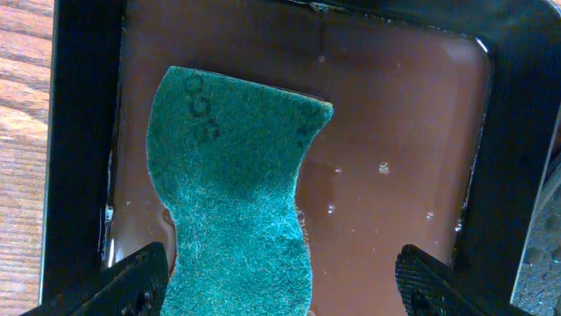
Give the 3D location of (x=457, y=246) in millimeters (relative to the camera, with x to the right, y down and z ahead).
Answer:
(91, 46, 147)

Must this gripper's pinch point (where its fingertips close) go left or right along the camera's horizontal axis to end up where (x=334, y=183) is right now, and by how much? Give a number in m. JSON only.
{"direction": "right", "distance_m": 0.027}

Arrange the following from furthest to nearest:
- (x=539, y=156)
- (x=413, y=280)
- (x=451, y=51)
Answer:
(x=451, y=51)
(x=539, y=156)
(x=413, y=280)

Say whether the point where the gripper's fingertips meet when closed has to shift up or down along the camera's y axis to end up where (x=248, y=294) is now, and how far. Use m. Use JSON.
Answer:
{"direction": "down", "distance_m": 0.026}

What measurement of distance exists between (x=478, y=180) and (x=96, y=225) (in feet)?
0.593

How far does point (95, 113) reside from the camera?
4.49 inches

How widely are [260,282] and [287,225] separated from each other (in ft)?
0.090

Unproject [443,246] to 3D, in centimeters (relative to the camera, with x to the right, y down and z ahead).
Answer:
(8.4, 4.6, 14.8)

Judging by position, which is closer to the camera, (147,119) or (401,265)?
(401,265)

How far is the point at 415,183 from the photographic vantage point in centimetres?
14.4

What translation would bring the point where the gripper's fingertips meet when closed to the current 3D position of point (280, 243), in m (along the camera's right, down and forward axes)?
(0.000, 0.004, 0.031)

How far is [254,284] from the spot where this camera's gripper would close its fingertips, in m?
0.038

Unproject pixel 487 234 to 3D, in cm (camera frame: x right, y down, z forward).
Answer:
(9.5, 3.6, 13.1)

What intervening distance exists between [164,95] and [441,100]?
128 mm

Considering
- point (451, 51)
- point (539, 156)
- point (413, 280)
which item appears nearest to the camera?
point (413, 280)

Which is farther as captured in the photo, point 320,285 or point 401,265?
point 320,285

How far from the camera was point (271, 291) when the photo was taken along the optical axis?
0.411 feet

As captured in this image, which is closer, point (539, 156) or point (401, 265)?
point (401, 265)

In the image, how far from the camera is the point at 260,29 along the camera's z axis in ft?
0.423

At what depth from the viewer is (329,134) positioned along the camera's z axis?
0.139m

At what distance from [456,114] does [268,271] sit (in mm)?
118

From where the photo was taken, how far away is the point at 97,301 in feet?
0.199

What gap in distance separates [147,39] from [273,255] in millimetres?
111

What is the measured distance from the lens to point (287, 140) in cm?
11.8

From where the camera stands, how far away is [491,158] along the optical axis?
5.31 inches

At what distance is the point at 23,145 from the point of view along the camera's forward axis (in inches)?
5.30

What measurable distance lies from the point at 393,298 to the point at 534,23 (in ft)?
0.457
